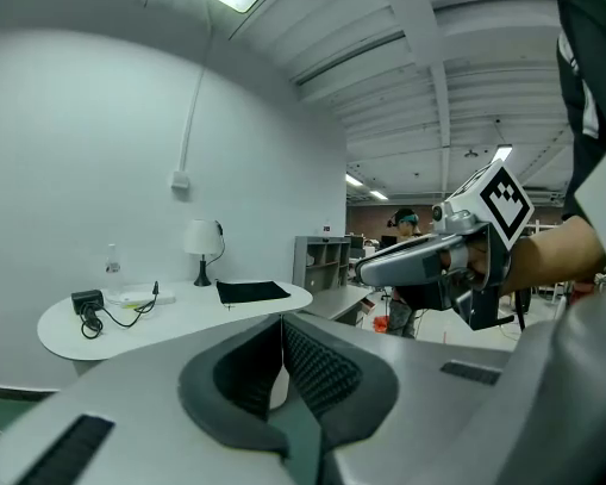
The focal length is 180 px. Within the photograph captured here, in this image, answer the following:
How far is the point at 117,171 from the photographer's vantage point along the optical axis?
22.27 inches

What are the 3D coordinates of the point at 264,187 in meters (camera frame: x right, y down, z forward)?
(-0.286, -0.419, 1.304)

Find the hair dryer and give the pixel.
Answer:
(87, 303)

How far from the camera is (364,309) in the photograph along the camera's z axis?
190.4 centimetres

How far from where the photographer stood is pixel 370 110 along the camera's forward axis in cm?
191.5

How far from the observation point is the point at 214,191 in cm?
100.4

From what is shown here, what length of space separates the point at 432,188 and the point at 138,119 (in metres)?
6.084

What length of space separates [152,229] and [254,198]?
2.307 ft

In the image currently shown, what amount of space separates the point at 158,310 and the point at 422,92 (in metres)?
2.828

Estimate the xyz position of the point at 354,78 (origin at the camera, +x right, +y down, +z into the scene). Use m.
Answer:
(0.489, -1.402, 1.193)

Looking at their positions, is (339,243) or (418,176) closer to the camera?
(339,243)

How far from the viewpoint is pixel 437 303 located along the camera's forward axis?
0.190 metres

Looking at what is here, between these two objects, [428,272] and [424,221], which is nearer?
[428,272]

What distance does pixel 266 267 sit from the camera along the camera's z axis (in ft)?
4.561

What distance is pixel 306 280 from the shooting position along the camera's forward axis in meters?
1.721

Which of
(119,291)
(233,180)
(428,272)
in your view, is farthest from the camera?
(233,180)

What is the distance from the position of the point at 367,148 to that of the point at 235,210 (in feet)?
9.340

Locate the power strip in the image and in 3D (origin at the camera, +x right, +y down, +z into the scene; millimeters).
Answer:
[136, 298], at (-647, 237, 522)

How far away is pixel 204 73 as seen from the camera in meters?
0.786
